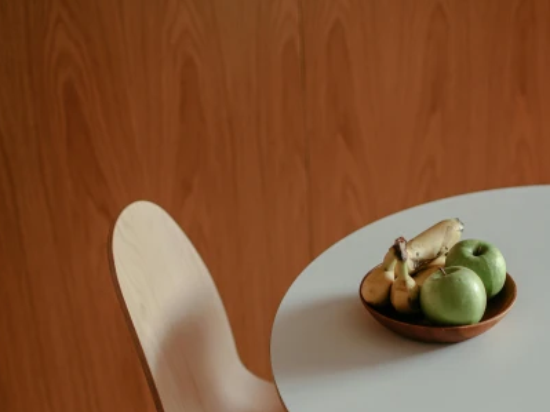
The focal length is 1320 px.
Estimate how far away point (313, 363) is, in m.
1.50
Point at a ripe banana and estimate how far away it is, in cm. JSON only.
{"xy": [404, 284], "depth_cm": 152.0}
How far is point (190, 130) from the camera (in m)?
2.20
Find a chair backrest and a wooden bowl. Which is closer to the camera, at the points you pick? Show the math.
Chair backrest: pixel (179, 336), depth ~ 167.8 cm
Wooden bowl: pixel (445, 332), depth ~ 150.4 cm
Compare the depths: 150.4 < 167.8
Closer to the camera: wooden bowl
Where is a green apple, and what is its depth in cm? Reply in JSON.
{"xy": [454, 296], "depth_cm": 148.5}
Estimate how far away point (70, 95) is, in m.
2.09
